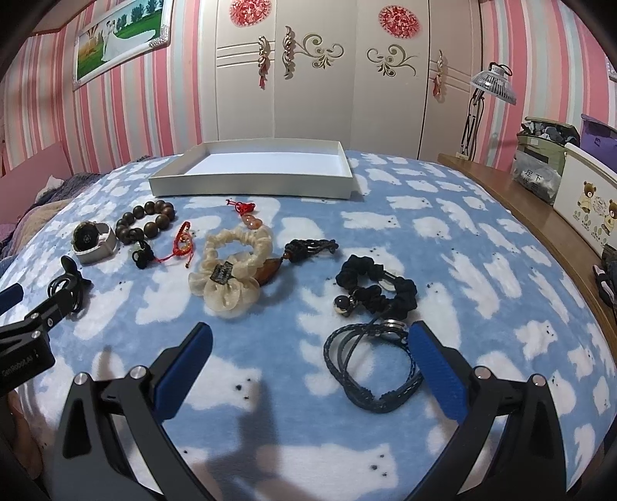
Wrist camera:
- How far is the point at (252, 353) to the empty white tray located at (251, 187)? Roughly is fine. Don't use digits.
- Ten inches
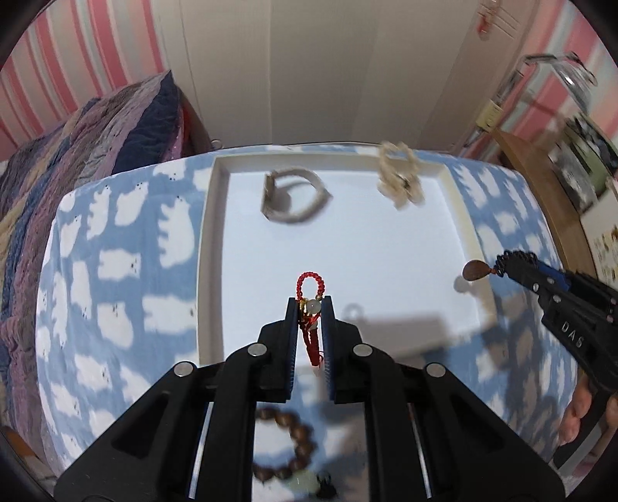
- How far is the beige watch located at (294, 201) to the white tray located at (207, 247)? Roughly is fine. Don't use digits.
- Five inches
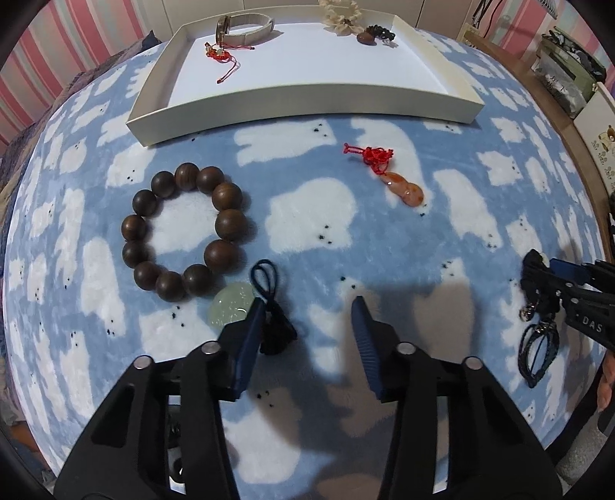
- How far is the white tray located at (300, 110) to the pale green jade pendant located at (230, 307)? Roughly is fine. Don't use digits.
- Six inches
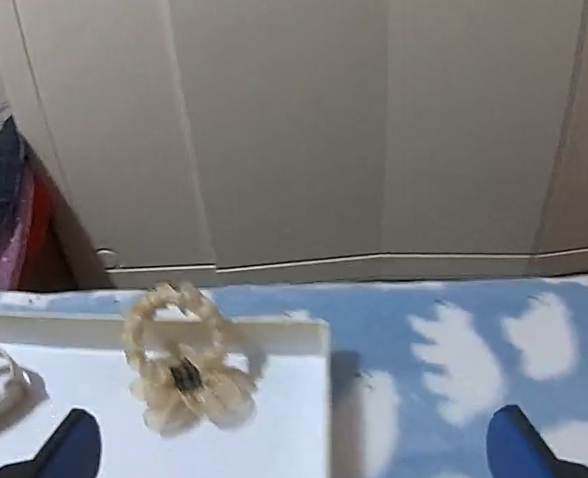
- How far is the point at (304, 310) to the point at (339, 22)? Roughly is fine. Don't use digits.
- Twenty-eight inches
